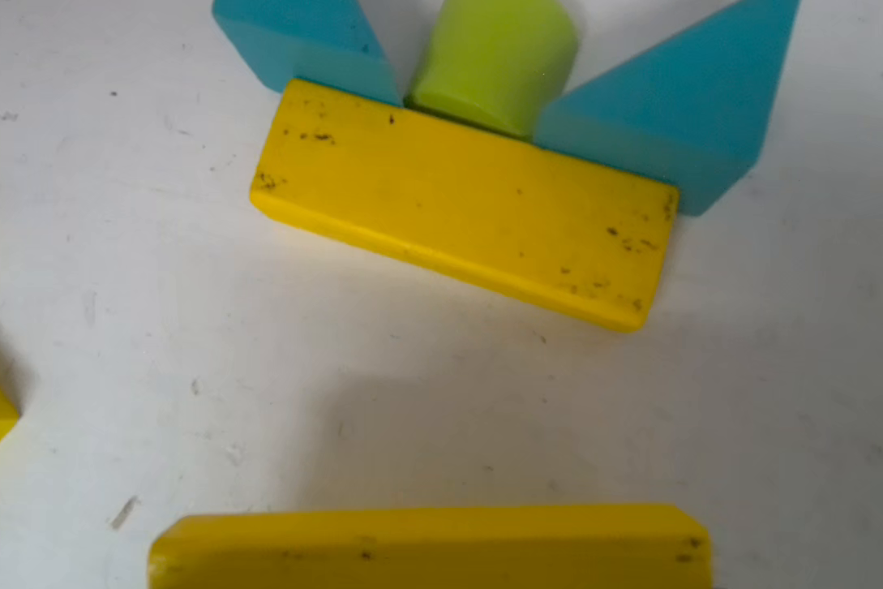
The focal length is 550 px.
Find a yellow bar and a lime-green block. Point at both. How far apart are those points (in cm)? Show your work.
Yellow bar: at (531, 223), depth ≈ 11.6 cm
Lime-green block: at (503, 37), depth ≈ 12.2 cm
Difference across the image ≈ 4.0 cm
Depth difference = 12.2 − 11.6 = 0.6 cm
Total distance = √(difference across the image² + depth difference²) = √(4.0² + 0.6²) = 4.0 cm
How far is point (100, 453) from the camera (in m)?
0.132
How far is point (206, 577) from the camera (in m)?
0.084
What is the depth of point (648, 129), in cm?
10.3
